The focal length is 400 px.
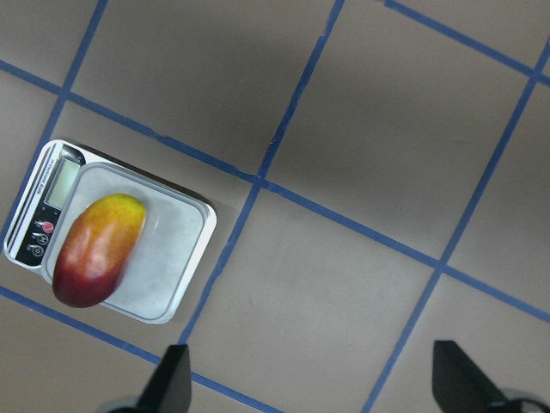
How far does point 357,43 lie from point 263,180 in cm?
18.9

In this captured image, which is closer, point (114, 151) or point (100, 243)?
point (100, 243)

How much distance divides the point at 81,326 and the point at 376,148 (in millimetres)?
405

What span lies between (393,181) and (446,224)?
8.3cm

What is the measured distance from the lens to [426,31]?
45.5 cm

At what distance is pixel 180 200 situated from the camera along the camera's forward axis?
438 mm

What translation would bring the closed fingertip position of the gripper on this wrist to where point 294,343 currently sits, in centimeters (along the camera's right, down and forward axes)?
(0.7, 10.8, 31.8)

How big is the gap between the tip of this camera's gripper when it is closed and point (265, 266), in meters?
0.312

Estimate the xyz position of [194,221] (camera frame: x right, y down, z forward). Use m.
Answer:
(-0.094, 0.018, 0.445)

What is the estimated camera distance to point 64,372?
1.544ft

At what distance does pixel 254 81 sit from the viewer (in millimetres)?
454

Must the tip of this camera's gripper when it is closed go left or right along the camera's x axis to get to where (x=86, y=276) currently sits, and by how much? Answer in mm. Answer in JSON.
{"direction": "left", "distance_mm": 202}

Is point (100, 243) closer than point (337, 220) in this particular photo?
Yes

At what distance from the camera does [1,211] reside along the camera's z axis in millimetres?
455

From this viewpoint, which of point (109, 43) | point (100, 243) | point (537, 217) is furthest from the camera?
point (537, 217)

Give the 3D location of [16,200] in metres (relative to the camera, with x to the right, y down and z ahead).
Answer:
(-0.301, -0.007, 0.454)

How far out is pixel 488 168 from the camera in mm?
468

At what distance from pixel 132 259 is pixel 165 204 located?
0.073 meters

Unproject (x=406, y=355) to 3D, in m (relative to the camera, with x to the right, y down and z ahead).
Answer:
(0.156, 0.182, 0.483)

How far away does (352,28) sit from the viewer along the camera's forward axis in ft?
1.484

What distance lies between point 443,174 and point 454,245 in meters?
0.086

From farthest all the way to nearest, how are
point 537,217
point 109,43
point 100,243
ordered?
1. point 537,217
2. point 109,43
3. point 100,243

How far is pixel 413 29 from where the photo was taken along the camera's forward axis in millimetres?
454

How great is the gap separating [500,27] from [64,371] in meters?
0.651

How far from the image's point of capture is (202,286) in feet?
1.544

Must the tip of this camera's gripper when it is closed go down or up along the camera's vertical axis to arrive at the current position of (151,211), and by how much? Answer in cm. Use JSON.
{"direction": "up", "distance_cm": 5.2}
